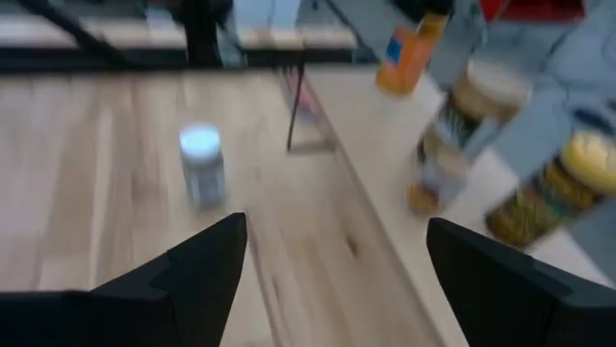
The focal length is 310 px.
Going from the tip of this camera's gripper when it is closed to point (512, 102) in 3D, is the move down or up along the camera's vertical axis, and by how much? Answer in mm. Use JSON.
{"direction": "up", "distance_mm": 79}

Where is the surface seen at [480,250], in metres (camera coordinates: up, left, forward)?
(-0.019, -0.044, 0.080)

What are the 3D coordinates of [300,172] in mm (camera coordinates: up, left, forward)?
(6, 13, 499)

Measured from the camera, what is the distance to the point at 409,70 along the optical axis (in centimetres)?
34.7

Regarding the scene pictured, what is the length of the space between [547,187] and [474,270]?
22.0 cm

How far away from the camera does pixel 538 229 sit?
26.2 cm

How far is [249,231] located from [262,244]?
0.082ft

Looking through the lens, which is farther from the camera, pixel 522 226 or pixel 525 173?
pixel 525 173

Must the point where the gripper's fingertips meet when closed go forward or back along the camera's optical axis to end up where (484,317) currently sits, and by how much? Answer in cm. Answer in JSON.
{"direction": "back", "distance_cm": 3.1}

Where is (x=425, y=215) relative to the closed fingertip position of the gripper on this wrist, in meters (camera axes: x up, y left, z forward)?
(-0.018, -0.097, 0.178)

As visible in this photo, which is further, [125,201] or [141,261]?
[125,201]

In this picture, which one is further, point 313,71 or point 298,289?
point 313,71

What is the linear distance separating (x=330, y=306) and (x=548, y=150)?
225.5 cm

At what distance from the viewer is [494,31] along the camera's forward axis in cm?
274.7

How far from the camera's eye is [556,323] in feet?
0.191

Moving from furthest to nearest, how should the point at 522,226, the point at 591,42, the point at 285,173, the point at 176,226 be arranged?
the point at 591,42, the point at 285,173, the point at 176,226, the point at 522,226

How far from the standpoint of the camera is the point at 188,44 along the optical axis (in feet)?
1.909

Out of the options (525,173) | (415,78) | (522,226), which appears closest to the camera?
(522,226)

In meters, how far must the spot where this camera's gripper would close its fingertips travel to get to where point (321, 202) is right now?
0.361

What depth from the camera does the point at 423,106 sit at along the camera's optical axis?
422 millimetres

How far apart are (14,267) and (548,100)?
315.0 cm

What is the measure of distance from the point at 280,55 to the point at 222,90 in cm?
16.7

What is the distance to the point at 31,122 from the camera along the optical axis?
1.503ft

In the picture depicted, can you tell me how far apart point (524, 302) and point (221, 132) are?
0.505 m

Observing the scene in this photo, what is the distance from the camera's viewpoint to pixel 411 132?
1.245 ft

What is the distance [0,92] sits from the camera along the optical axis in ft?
1.589

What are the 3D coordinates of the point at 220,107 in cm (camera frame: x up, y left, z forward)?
(12.3, 15.8, 56.0)
